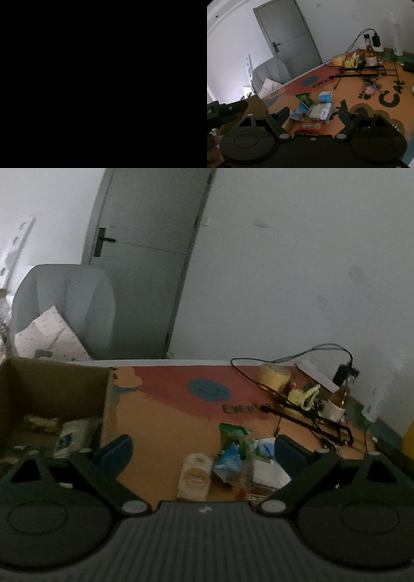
Prompt: What's the distance to the spot at pixel (x=238, y=67) from the camera position?
Response: 165 cm

Prompt: What's the distance to the green packet @ (x=306, y=98) from the camera position?
Response: 31 cm

Prompt: What's the distance to the light blue packet @ (x=325, y=97) from the camera position?
Response: 30 cm

Prompt: What's the distance to the white packet @ (x=321, y=111) from the camera position?
Response: 24 cm

Prompt: What's the distance to the spot at pixel (x=331, y=26) from the camera position?
Response: 105 cm

Prompt: What's the distance to the tape roll @ (x=338, y=58) from the camera position?
Response: 47 cm

Prompt: Need depth of the bottle @ (x=370, y=54) from the camera.
Response: 33 cm

